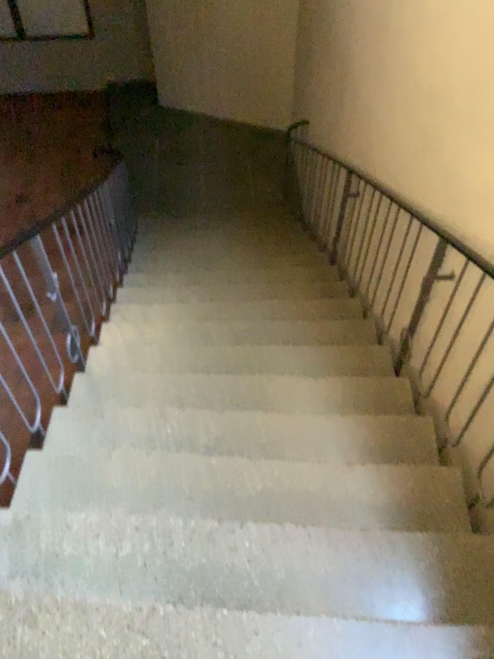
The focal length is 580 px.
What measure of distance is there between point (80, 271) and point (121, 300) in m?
0.85

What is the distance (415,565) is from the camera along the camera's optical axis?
5.89ft

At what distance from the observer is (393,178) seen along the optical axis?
3.29 metres

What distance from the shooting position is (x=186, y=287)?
13.5ft

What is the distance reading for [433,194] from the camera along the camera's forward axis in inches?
106

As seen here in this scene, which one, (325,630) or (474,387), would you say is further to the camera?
(474,387)

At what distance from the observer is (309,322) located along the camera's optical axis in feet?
11.7

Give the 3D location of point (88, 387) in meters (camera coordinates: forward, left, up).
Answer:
(2.77, 0.75, -0.28)

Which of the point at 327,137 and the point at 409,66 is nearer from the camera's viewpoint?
the point at 409,66

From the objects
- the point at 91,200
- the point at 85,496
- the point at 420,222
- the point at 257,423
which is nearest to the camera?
the point at 85,496

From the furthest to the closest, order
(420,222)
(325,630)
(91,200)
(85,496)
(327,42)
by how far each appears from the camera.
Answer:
(327,42) > (91,200) > (420,222) > (85,496) > (325,630)

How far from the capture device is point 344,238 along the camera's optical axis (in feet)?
14.0

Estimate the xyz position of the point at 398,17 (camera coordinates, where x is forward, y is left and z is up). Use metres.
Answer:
(3.04, -0.80, 1.64)

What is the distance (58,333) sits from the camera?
8.58 feet

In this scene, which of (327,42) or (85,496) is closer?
(85,496)

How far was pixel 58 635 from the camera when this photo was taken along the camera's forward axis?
151cm

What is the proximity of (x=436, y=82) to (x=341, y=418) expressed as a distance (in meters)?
1.54

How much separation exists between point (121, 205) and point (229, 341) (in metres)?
1.44

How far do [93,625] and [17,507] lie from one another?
0.57 meters

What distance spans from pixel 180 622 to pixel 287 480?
0.71 metres

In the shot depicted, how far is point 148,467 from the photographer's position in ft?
7.25

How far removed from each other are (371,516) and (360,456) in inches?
13.8

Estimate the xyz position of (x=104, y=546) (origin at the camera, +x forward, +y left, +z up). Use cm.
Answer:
(182, 44, -67)
